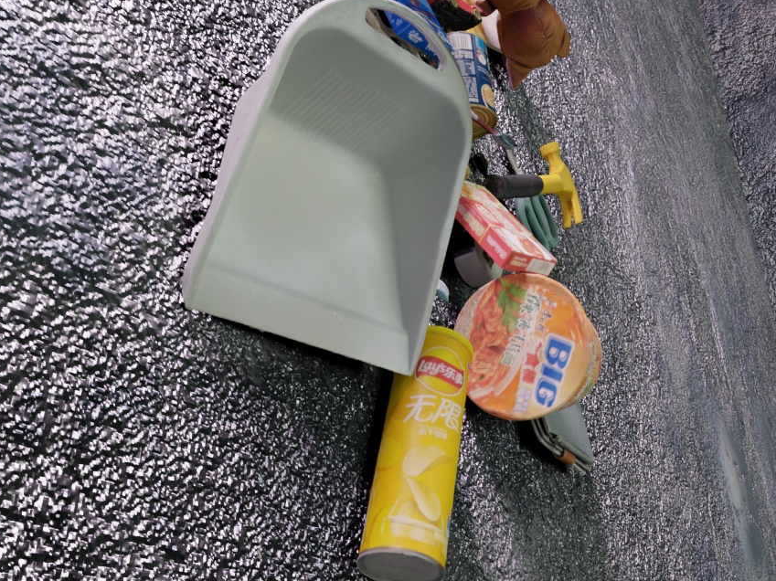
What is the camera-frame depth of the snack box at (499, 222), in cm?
91.9
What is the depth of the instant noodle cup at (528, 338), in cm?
89.5
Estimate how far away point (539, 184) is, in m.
1.109
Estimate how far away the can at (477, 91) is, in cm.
100.8
